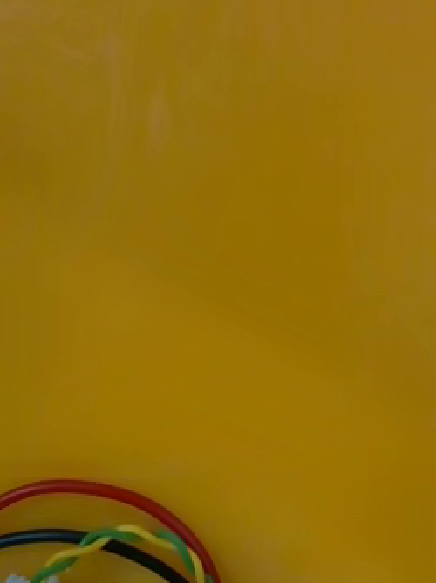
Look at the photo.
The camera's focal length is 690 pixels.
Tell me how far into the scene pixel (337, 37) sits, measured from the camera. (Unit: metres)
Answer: 0.09
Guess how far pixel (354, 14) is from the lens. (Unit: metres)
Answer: 0.09
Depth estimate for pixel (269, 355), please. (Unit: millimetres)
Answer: 99
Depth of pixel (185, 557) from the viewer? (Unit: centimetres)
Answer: 10
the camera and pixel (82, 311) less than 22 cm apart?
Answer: yes
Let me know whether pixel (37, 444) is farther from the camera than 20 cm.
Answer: no
